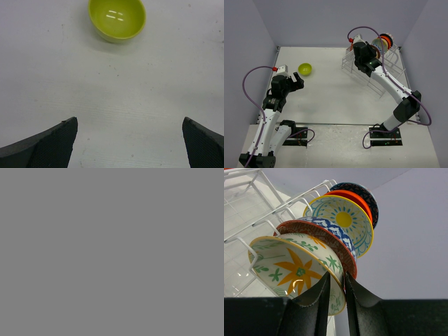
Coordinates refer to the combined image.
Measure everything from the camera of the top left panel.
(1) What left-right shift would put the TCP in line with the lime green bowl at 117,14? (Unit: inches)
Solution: left by 1.2 in
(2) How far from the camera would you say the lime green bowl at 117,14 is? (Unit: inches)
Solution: 14.3 in
